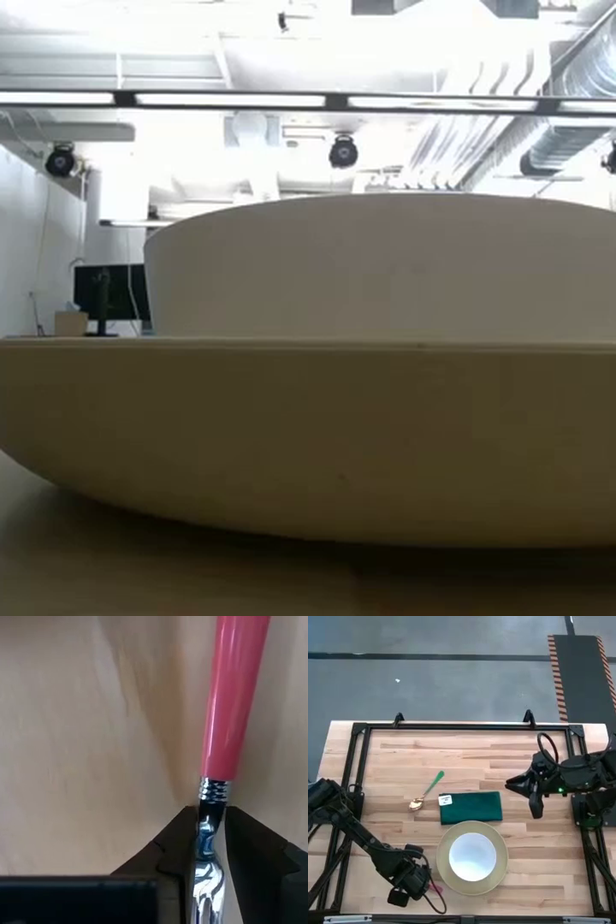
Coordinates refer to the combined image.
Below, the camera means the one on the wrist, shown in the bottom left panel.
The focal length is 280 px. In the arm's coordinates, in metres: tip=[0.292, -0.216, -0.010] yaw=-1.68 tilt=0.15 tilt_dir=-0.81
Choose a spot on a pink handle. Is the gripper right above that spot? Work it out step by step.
Pink handle: at (233, 702)
Where the gripper would land: (215, 820)
Offset right in the picture ≈ 0.003 m
Offset up in the picture ≈ 0.046 m
Picture right, in the arm's axes = (cos(yaw), sin(yaw)) = (cos(-1.68), sin(-1.68)) = (-0.109, -0.994)
Picture up, in the arm's axes = (-sin(yaw), cos(yaw)) = (0.994, -0.109)
Move = offset right * picture right + offset up * picture up = 0.003 * (-0.109, -0.994) + 0.046 * (0.994, -0.109) = (0.045, -0.008) m
Goal = tip + move = (0.292, -0.216) + (0.045, -0.008) = (0.337, -0.224) m
Length of the move = sqrt(0.045^2 + (-0.008)^2) = 0.046 m
Lined up (within 0.02 m)? 0.046 >= 0.02, so no
